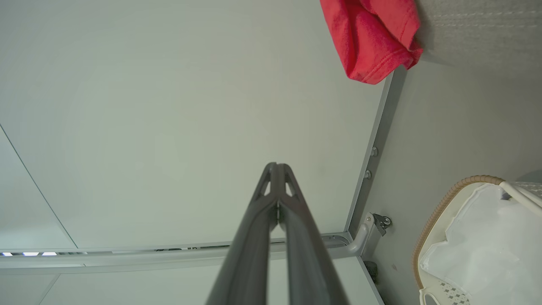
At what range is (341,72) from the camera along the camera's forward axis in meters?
0.61

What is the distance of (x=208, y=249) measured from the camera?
82.9 centimetres

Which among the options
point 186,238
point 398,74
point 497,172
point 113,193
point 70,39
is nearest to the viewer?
point 497,172

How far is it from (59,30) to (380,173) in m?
1.07

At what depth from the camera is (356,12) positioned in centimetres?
24.4

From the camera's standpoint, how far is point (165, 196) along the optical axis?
29.61 inches

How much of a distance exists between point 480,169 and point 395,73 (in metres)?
0.35

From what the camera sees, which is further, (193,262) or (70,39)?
(193,262)

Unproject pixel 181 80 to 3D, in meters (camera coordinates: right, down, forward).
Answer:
(-0.250, -0.201, 0.581)

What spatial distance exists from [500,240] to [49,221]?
129.7 centimetres

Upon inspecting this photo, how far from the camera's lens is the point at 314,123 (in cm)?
68.0

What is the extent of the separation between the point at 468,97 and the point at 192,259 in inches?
38.35

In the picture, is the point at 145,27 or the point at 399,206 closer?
the point at 145,27

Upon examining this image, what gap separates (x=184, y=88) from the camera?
23.27 inches

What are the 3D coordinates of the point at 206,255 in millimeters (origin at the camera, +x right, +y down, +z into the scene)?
(-253, 407, 806)

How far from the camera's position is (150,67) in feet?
1.82

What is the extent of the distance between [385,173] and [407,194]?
119 millimetres

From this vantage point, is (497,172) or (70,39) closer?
(497,172)

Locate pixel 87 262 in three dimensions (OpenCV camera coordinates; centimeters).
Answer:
(-68.7, 41.5, 74.2)

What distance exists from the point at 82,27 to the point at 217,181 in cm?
56.5

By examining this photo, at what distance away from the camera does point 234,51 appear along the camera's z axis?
56.1 cm

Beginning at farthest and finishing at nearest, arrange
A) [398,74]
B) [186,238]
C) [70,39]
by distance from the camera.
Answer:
[186,238] → [398,74] → [70,39]

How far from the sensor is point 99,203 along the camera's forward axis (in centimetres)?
73.7
